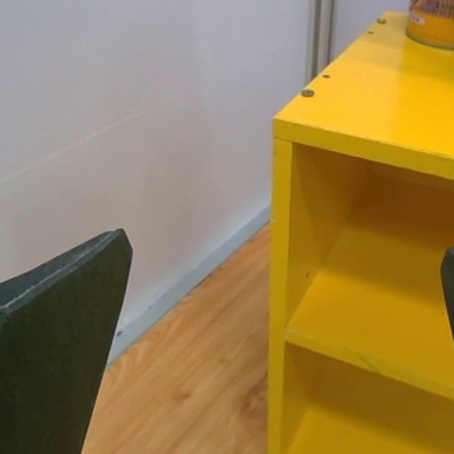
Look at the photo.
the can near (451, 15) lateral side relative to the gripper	right
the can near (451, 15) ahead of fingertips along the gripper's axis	10.1 in
